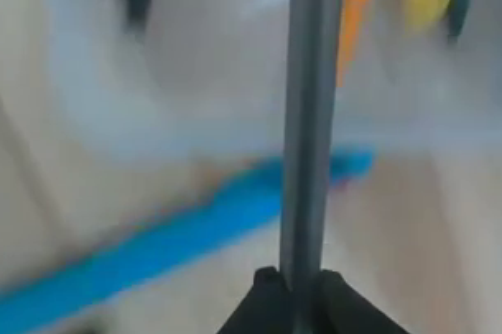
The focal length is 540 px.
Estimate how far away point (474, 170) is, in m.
0.195
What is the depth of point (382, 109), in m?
0.179
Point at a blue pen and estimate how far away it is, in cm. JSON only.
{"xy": [198, 231], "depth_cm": 16.5}
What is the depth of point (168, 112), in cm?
16.4
